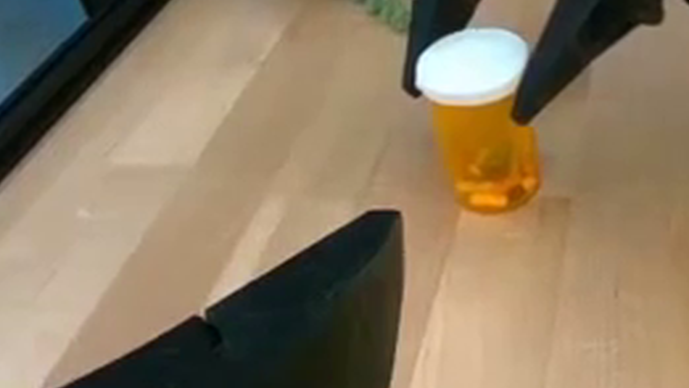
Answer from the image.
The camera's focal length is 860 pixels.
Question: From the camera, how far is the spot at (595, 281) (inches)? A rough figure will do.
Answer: about 13 inches

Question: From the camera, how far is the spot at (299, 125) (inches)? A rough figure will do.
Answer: about 18 inches

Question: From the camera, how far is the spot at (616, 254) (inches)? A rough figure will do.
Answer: about 13 inches

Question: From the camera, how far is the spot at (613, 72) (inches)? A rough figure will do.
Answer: about 16 inches

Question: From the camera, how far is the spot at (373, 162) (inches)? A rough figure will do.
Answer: about 16 inches

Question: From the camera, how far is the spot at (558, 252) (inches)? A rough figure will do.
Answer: about 13 inches

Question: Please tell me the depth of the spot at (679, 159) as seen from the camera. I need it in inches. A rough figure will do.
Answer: about 14 inches

